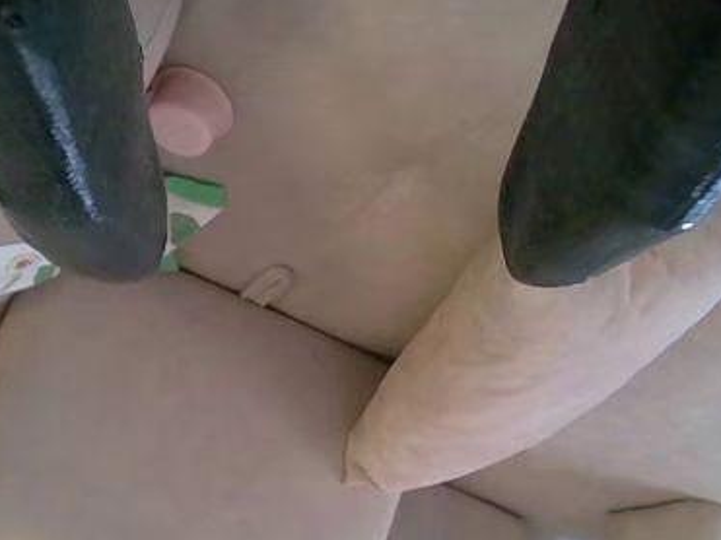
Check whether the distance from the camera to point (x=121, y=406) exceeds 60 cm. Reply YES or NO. YES
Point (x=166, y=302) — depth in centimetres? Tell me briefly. I'd say 92.4 cm.
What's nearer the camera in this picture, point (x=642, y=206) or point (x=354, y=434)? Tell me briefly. Point (x=642, y=206) is closer.
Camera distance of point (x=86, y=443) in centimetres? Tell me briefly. 87.1 cm.
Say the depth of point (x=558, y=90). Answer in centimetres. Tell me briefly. It's roughly 8.8 cm from the lens.
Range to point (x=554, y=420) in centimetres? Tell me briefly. Point (x=554, y=420) sits about 86.5 cm away.
